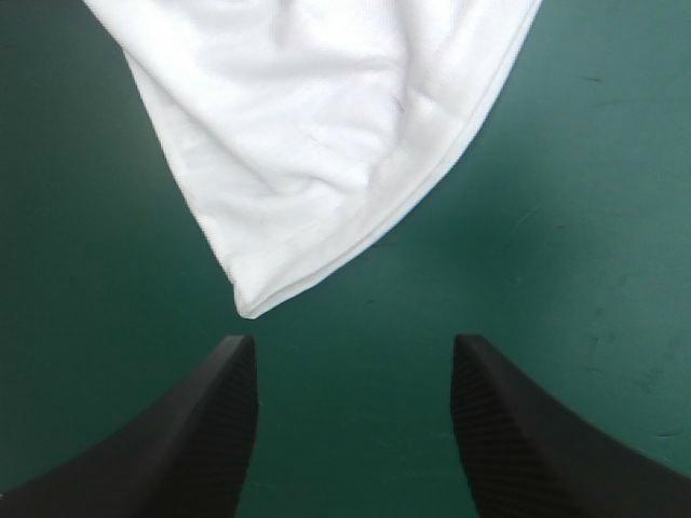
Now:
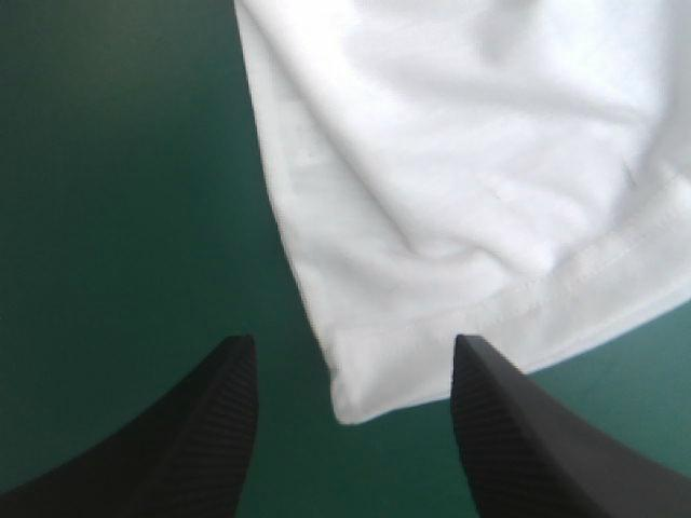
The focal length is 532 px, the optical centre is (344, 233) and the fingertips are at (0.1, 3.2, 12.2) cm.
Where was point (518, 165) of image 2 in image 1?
[324, 115]
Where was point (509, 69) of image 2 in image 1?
[289, 49]
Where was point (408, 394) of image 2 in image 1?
[286, 291]
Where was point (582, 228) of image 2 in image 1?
[379, 148]
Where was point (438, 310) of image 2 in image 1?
[301, 230]
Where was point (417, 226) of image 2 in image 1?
[264, 170]
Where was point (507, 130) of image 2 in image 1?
[311, 92]
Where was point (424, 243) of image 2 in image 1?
[277, 183]
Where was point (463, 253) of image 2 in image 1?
[305, 184]
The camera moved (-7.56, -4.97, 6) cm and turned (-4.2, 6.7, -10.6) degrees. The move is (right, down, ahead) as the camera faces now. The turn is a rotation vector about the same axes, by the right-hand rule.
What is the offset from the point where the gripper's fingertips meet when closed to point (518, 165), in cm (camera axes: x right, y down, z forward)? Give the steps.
Same point in image 1: (324, 115)
Lens distortion: small
Without the rotation = (324, 115) rotated by (4.2, -6.7, 10.6) degrees = (287, 65)
Shift in x = 287 - 518 = -231 px
Pixels from centre = 287 - 344 = -57 px
Depth = (focal length * move right - pixels from centre * move ahead) / shift = (532 * (-7.56) - (-57) * 6) / (-231) = (-4021.92 - (-342)) / (-231) = -3679.92 / (-231) = 15.9 cm
Right of the camera = (x - centre x) * depth / focal length = (518 - 344) * 15.9 / 532 = 5.2 cm
Down from the camera = (y - centre y) * depth / focal length = (165 - 233) * 15.9 / 532 = -2.0 cm
From the fingertips = (right, down, depth) - fingertips = (5.2, -2.0, 15.9) - (0.1, 3.2, 12.2) = (5.1, -5.2, 3.7) cm
Is that point where the fingertips would close? no
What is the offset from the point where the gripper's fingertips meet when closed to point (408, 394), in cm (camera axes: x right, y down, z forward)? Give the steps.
Same point in image 1: (286, 291)
Lens distortion: small
Without the rotation = (286, 291) rotated by (4.2, -6.7, 10.6) degrees = (216, 235)
Shift in x = 216 - 408 = -192 px
Pixels from centre = 216 - 344 = -128 px
Depth = (focal length * move right - pixels from centre * move ahead) / shift = (532 * (-7.56) - (-128) * 6) / (-192) = (-4021.92 - (-768)) / (-192) = -3253.92 / (-192) = 16.9 cm
Right of the camera = (x - centre x) * depth / focal length = (408 - 344) * 16.9 / 532 = 2.0 cm
Down from the camera = (y - centre y) * depth / focal length = (394 - 233) * 16.9 / 532 = 5.1 cm
From the fingertips = (right, down, depth) - fingertips = (2.0, 5.1, 16.9) - (0.1, 3.2, 12.2) = (1.9, 1.9, 4.7) cm
Is that point where the fingertips would close? no
